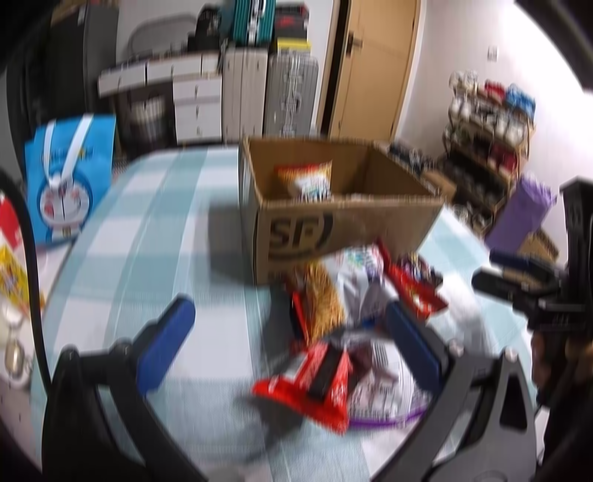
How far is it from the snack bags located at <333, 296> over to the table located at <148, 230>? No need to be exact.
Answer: 13 inches
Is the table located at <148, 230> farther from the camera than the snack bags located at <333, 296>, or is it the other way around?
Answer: The table
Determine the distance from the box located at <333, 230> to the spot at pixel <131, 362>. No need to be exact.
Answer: 9 inches
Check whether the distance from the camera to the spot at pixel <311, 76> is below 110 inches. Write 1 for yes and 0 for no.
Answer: 1
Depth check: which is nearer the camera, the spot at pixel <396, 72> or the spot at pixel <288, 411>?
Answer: The spot at pixel <288, 411>
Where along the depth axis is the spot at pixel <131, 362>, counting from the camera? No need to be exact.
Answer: 2 inches
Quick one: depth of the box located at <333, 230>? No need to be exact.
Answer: 10 inches
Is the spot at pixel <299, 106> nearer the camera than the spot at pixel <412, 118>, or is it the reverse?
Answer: The spot at pixel <299, 106>
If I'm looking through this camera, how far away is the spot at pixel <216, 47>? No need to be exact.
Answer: 57 inches
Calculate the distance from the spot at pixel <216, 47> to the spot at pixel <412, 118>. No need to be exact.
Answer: 99 inches
